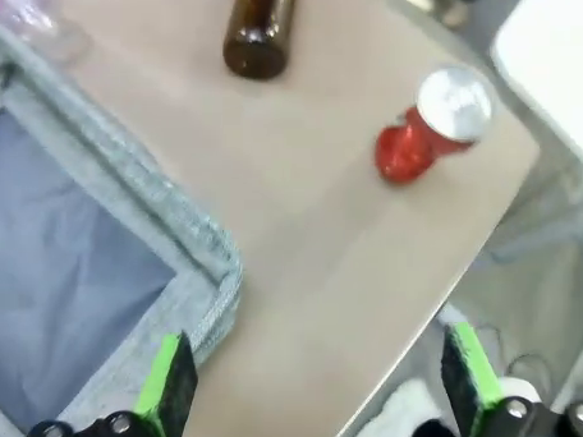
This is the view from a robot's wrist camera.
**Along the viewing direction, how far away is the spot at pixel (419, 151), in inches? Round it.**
13 in

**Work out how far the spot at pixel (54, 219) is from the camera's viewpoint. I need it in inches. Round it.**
12 in

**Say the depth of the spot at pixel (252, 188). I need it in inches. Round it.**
14 in

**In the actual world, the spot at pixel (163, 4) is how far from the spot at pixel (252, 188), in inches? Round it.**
8 in

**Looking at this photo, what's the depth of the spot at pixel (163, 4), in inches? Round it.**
15 in

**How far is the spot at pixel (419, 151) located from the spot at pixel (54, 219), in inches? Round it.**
11 in

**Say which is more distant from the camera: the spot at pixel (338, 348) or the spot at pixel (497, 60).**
the spot at pixel (497, 60)

